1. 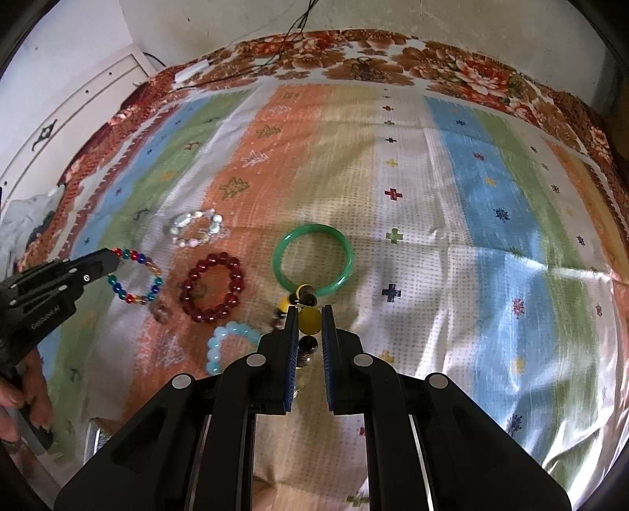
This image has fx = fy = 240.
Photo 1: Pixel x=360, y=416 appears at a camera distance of 15 centimeters.
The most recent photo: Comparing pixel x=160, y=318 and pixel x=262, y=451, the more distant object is pixel x=160, y=318.
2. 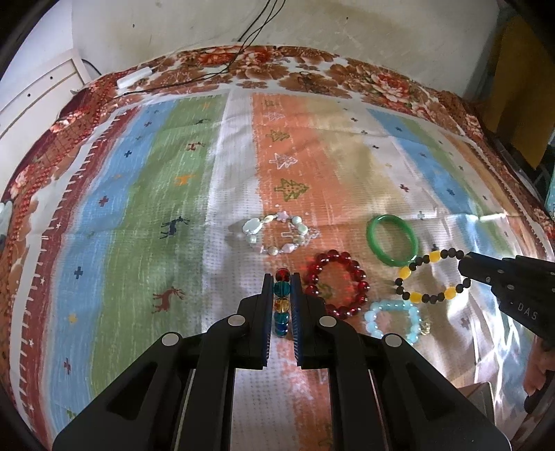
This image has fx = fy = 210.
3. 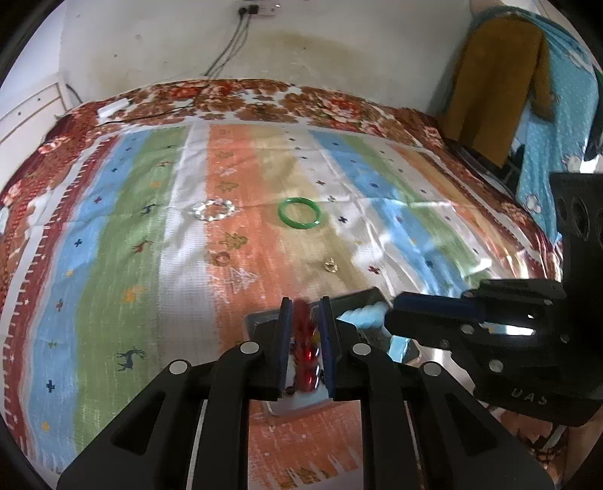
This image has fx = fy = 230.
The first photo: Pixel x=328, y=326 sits 10 centimeters from the camera.
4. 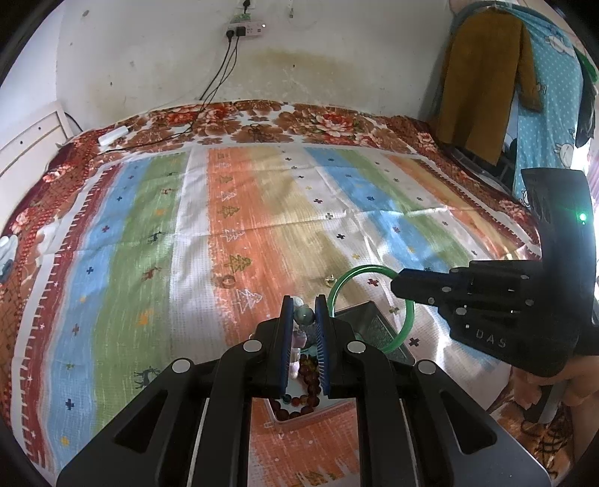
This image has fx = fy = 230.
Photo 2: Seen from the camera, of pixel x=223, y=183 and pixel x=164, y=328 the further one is pixel x=223, y=183.
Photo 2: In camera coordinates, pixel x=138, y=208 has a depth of 23 centimeters.
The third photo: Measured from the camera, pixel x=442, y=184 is 69 centimeters away.
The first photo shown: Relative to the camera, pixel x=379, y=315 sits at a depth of 19 centimeters.
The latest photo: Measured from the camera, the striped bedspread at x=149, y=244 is 33 centimeters away.
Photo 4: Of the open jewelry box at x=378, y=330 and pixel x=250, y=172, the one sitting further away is pixel x=250, y=172.
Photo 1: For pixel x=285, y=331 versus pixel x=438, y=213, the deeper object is pixel x=438, y=213.
